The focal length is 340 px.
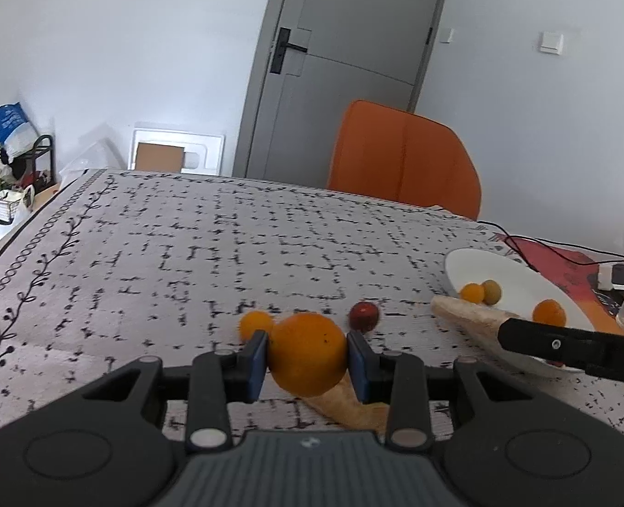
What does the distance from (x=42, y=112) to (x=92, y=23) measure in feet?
1.729

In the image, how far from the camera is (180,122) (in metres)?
1.506

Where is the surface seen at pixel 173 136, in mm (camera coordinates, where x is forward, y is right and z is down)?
(1507, -677, -575)

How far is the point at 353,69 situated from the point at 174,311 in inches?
65.46

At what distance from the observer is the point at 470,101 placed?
128.5 centimetres

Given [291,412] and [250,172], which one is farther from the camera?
[250,172]

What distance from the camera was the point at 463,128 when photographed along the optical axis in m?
1.338

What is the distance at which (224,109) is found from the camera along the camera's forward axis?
5.008 ft

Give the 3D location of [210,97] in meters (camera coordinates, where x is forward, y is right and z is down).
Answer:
(1.476, -0.485, -0.754)

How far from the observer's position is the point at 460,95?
1.342 metres

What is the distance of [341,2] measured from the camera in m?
1.339

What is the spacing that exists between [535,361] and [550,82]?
3.718ft

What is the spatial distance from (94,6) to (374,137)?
1520 mm

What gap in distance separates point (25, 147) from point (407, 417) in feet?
6.150

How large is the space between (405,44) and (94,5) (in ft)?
5.245

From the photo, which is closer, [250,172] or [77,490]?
[77,490]

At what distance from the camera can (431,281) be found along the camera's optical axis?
362mm

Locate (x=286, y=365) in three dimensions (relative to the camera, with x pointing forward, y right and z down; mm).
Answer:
(123, -9, 42)

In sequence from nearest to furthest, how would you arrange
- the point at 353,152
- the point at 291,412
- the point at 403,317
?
the point at 291,412, the point at 403,317, the point at 353,152

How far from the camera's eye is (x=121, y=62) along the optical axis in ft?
4.146

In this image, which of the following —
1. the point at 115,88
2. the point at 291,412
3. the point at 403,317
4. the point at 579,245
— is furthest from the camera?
the point at 115,88

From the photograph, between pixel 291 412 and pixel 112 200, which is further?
pixel 112 200

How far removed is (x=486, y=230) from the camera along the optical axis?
55.8 cm
